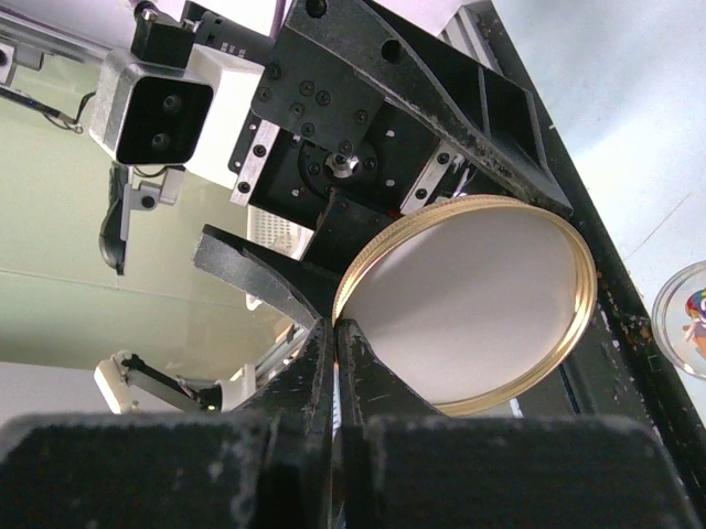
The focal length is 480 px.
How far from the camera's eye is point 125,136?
19.3 centimetres

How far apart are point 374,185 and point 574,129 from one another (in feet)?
1.191

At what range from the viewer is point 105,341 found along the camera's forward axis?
6.206 ft

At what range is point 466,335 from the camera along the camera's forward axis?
6.38 inches

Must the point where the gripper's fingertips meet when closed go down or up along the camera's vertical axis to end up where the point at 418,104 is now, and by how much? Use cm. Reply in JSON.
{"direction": "up", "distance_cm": 7.4}

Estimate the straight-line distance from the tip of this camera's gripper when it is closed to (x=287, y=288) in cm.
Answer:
6.9

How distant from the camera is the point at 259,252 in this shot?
22.2 centimetres

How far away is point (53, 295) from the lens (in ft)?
5.629

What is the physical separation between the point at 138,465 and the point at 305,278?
0.619 ft

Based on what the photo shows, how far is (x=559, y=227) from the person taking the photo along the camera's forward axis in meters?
0.144

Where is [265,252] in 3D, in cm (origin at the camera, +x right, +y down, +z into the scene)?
(-4.2, -0.6, 22.5)

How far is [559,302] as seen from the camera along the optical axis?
0.528 ft

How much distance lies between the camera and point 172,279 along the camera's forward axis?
1767 millimetres

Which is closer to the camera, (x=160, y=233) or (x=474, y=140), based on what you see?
(x=474, y=140)

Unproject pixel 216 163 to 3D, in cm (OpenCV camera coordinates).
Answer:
(-6.7, -4.9, 23.0)

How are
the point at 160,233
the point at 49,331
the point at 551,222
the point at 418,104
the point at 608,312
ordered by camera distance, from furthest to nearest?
the point at 49,331 > the point at 160,233 > the point at 608,312 > the point at 418,104 > the point at 551,222

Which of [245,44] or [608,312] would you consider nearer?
[245,44]

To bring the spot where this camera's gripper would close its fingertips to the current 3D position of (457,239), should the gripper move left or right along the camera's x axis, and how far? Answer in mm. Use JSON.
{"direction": "right", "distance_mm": 35}

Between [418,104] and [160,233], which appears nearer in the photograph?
[418,104]

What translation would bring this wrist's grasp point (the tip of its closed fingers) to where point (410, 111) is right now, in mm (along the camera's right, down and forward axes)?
(26, -72, 19)

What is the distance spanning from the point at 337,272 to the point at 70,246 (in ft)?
5.460

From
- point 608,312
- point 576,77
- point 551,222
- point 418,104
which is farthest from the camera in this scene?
point 576,77

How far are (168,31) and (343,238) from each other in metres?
0.116

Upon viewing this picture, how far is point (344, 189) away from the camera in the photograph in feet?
0.778

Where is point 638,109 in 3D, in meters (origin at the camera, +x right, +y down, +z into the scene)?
(0.267, -0.145, 0.448)

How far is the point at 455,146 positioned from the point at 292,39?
0.269ft

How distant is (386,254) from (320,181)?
108 mm
